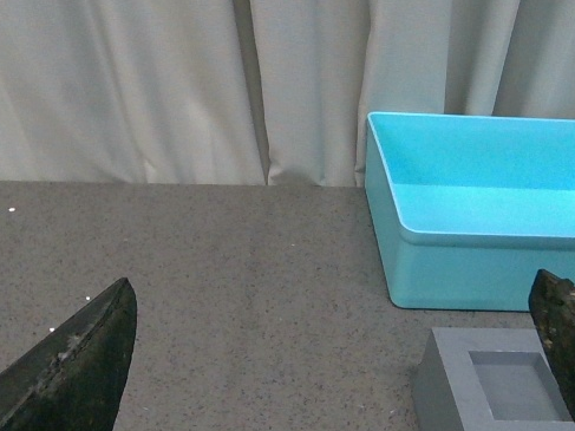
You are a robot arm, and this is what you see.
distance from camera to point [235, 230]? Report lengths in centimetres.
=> 54.8 centimetres.
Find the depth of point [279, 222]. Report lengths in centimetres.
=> 56.4 centimetres.
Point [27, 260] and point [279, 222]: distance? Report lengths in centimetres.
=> 27.7 centimetres.
